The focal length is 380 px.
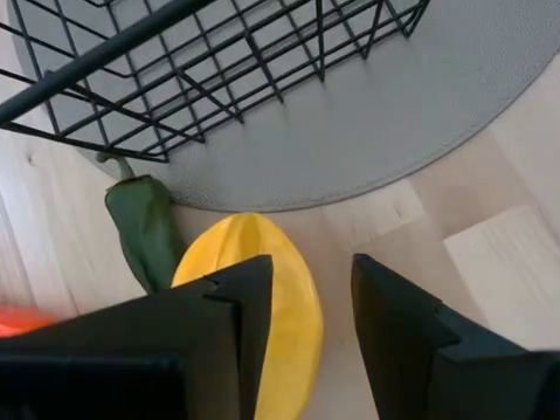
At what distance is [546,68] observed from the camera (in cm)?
19.5

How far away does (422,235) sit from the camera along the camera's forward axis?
19.9 cm

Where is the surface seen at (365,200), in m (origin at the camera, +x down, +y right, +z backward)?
(-0.005, 0.046, -0.207)

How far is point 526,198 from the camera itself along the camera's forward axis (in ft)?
0.625

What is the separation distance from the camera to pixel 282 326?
0.159 m

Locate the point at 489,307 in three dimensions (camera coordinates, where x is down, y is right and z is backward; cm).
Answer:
(4.8, 10.3, -18.9)

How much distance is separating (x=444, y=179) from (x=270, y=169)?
0.094 metres

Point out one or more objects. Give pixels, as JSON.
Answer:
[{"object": "basket", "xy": [157, 69]}, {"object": "squash", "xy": [275, 309]}]

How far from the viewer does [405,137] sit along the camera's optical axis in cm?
20.6

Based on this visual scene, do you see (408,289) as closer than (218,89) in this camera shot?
Yes

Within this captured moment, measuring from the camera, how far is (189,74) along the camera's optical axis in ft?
0.776

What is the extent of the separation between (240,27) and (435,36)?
0.114 metres

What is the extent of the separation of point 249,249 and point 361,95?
111mm

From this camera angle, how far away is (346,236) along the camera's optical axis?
20.7cm

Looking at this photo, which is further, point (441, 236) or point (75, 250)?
point (75, 250)

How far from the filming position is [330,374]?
201mm

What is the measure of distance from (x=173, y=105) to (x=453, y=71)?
0.163 m

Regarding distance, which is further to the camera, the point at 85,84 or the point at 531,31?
the point at 85,84
